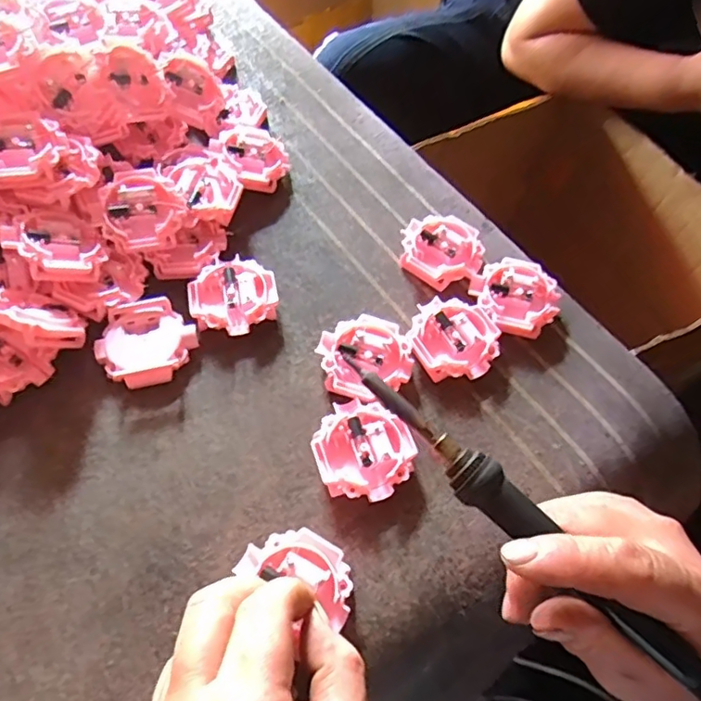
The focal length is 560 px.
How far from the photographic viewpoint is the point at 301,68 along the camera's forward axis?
1.558 feet

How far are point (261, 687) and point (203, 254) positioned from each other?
24.8 cm

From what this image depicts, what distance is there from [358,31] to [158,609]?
0.711 meters

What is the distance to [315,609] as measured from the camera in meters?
0.244

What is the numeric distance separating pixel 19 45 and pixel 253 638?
35.6 centimetres

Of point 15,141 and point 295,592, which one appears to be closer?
point 295,592

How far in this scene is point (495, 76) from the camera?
0.824m

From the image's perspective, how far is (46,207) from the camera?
333 mm

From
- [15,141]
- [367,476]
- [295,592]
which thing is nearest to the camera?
[295,592]

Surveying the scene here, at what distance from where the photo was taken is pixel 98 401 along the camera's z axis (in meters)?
0.314

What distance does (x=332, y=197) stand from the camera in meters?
0.405

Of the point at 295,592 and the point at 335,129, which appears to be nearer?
the point at 295,592

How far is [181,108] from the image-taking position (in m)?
0.397

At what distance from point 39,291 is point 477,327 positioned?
10.33 inches

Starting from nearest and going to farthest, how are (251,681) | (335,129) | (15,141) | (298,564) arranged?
(251,681)
(298,564)
(15,141)
(335,129)

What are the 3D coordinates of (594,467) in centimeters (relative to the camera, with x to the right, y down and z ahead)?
(13.7, 6.6, 31.3)

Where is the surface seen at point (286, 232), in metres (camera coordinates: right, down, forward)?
(-0.044, -0.081, 0.385)

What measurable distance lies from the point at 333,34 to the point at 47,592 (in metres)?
0.726

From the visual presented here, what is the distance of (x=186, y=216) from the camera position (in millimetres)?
352

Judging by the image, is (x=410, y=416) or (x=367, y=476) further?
(x=367, y=476)

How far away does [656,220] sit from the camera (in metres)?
0.755

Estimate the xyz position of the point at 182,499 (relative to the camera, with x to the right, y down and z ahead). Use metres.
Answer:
(-0.087, 0.077, 0.291)

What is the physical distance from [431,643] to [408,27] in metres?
0.741
